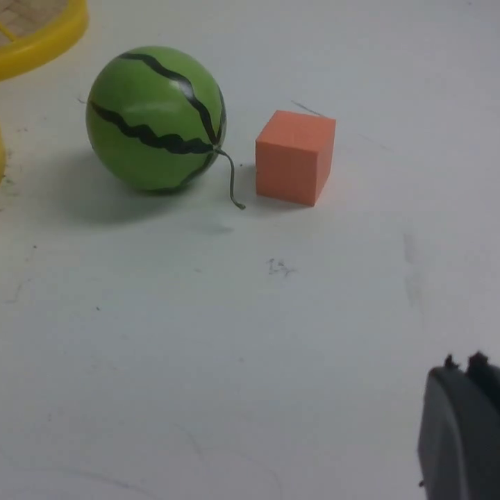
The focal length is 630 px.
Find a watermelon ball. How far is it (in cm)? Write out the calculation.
Pixel: (157, 110)
Endpoints: (156, 46), (156, 191)
Apparent span = 191 − 46 = 145 px
Actual span ≈ 7.5 cm
Depth = focal length × actual span ÷ apparent span = 630 × 7.5 ÷ 145 = 32.6 cm
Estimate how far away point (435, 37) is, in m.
0.489
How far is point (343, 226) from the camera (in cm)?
33.4
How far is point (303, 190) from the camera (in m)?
0.344
